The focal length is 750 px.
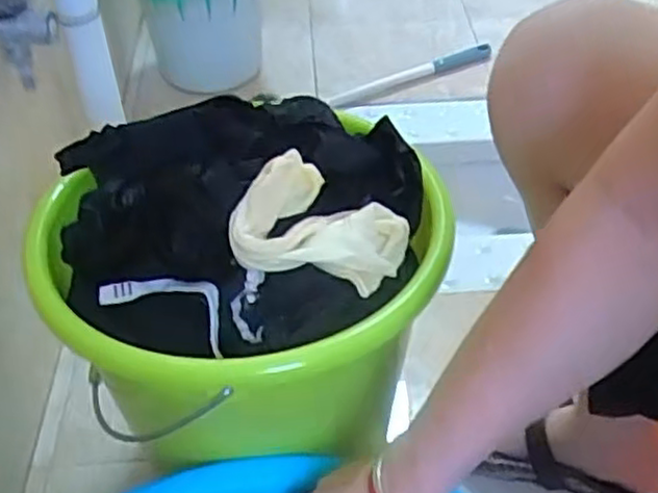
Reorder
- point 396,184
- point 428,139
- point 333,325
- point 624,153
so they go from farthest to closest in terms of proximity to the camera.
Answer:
point 428,139 → point 396,184 → point 333,325 → point 624,153

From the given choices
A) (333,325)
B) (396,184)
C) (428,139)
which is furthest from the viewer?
(428,139)

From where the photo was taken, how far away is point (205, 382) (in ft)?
1.552

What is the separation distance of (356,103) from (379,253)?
0.782 meters

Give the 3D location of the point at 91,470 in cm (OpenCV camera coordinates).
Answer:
(-23.6, 22.3, 74.4)

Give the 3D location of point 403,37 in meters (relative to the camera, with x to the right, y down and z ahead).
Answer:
(0.143, -0.400, 1.435)

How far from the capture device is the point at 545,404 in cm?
40.5

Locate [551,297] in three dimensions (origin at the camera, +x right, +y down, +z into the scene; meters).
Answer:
(0.114, 0.026, 0.383)

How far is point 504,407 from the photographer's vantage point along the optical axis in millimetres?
397

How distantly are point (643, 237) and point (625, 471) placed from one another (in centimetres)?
41.6

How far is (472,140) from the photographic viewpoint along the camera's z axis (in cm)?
117.3

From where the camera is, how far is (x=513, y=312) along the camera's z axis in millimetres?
404

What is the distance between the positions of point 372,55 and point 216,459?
3.391 feet

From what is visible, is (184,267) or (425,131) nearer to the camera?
(184,267)

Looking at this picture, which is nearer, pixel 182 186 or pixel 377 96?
pixel 182 186

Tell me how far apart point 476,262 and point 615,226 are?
61.9cm

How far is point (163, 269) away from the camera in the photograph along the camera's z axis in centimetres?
54.1

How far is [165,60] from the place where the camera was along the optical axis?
1393 mm

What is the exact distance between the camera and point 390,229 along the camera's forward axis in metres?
0.529

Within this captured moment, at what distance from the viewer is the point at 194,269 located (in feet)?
1.758

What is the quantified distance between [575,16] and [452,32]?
107.7 centimetres

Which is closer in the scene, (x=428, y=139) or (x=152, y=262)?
(x=152, y=262)

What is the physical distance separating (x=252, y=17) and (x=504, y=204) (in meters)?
0.561
